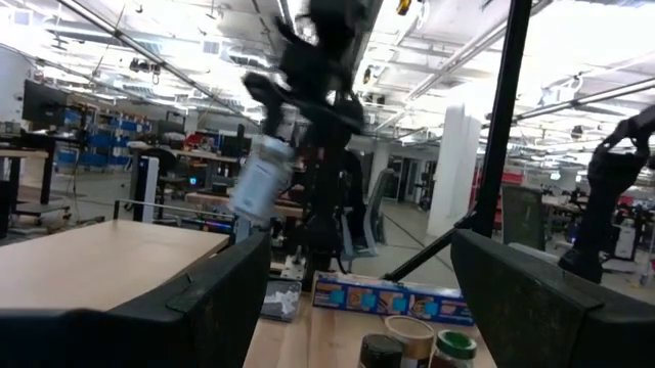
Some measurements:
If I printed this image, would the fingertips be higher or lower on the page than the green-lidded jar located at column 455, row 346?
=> higher
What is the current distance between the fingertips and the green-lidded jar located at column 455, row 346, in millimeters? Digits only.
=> 338
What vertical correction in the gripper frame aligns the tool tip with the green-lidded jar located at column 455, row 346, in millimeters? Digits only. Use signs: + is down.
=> 242
